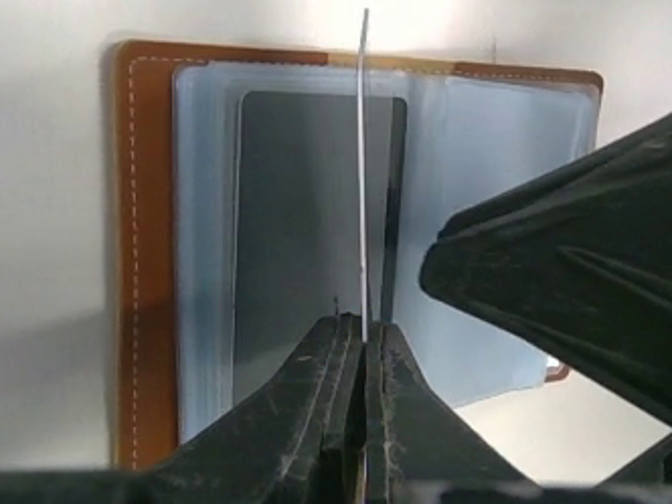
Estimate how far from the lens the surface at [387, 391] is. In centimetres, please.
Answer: The surface at [387, 391] sits about 10.3 cm away.
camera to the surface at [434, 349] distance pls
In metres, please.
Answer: I'd say 0.239 m.
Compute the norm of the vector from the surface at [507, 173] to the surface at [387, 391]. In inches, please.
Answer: Close to 6.0 in.
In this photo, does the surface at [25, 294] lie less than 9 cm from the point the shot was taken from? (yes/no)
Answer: no
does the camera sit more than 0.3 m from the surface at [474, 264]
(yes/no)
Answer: no
